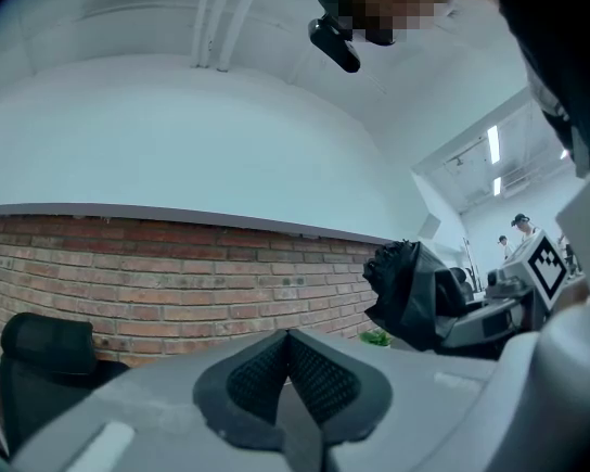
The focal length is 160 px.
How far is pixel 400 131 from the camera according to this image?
1.453 m

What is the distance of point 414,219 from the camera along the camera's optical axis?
1.193m

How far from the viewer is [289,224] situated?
2.154 feet

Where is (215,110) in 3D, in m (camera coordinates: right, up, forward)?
(-0.405, 0.675, 0.688)

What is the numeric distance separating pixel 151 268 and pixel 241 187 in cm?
45.3

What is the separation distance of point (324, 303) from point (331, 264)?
0.209m

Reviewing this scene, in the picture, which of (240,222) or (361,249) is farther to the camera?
(361,249)

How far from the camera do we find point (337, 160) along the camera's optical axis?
1.031 m

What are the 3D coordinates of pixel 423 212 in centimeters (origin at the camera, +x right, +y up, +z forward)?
(102.8, 19.8, 114.0)

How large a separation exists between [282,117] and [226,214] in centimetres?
81.9

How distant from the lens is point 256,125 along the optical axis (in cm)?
78.1

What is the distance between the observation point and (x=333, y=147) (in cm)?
108.1

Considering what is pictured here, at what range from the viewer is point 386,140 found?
1.576m

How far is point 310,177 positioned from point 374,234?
49.5 cm

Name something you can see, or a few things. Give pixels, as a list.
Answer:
- umbrella (409, 295)

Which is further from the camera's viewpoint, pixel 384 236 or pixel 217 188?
pixel 384 236

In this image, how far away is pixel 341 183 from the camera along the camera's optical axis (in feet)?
3.060

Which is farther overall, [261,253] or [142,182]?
[261,253]
